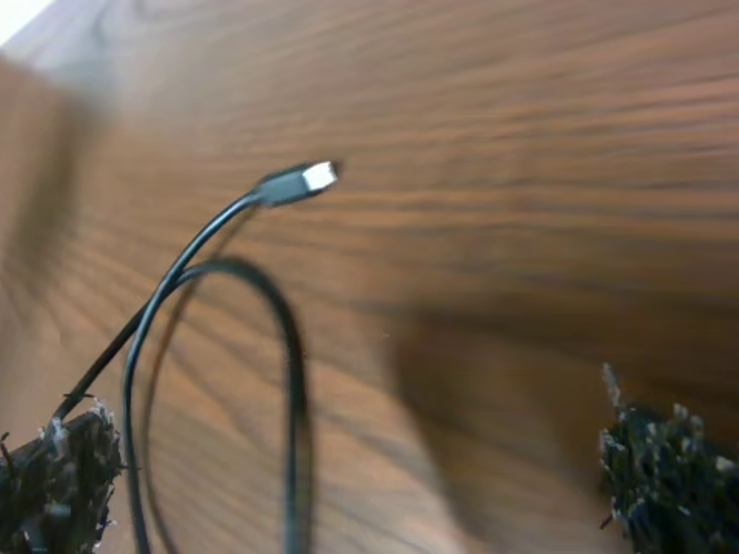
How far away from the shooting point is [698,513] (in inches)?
2.88

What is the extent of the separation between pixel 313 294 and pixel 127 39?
12.17 inches

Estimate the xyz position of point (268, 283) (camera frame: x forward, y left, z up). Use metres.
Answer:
(0.181, 0.037, -0.002)

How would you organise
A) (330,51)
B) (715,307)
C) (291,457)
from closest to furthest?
(715,307) → (291,457) → (330,51)

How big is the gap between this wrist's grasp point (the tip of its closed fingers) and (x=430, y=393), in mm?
39

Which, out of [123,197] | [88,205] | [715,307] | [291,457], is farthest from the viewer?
[88,205]

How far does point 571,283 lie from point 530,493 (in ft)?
0.15

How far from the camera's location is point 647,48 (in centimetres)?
11.9

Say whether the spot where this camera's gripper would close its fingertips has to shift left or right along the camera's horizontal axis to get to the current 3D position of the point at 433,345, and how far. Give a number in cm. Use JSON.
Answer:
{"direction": "right", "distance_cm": 2.0}

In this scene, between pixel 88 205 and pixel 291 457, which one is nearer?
pixel 291 457

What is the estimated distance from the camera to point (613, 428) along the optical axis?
0.328 feet

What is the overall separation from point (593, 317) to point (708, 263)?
0.078 feet

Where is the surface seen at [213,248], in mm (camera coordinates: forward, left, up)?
(211, 67, 12)

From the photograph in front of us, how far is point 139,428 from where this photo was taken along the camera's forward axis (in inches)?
8.18

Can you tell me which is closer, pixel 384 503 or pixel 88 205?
pixel 384 503

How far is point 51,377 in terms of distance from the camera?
278 mm

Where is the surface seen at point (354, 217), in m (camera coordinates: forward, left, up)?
(0.163, 0.005, 0.019)

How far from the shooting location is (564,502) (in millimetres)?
104

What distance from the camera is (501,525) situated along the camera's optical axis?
0.360 feet

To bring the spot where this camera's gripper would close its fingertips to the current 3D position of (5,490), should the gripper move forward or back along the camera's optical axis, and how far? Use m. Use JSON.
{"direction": "back", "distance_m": 0.029}

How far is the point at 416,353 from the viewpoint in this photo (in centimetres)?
13.5

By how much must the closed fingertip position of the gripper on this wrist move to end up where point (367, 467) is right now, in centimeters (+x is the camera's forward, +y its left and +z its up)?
(4.0, -0.3, -1.7)

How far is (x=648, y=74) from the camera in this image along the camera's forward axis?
11.7 cm

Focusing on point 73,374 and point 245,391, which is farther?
point 73,374

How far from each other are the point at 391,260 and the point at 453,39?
74 mm

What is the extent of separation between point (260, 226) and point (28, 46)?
596 millimetres

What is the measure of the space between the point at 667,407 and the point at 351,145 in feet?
0.40
